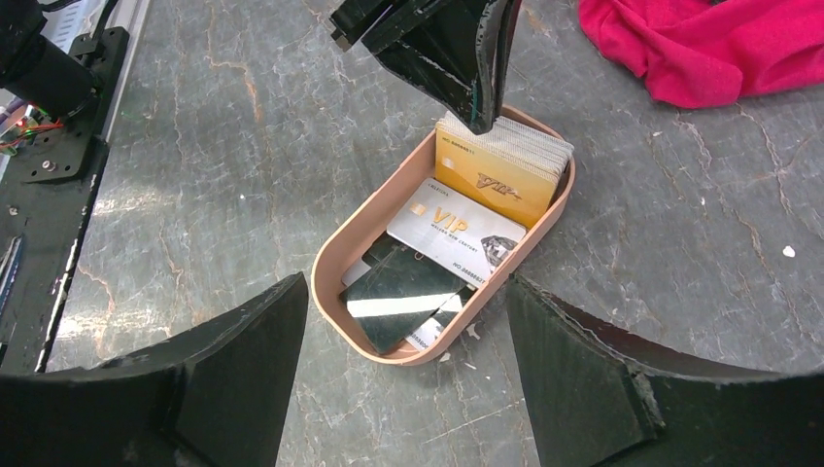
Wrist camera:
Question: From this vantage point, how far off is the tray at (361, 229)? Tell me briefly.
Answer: Approximately 0.299 m.

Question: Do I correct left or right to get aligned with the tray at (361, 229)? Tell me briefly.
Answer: Left!

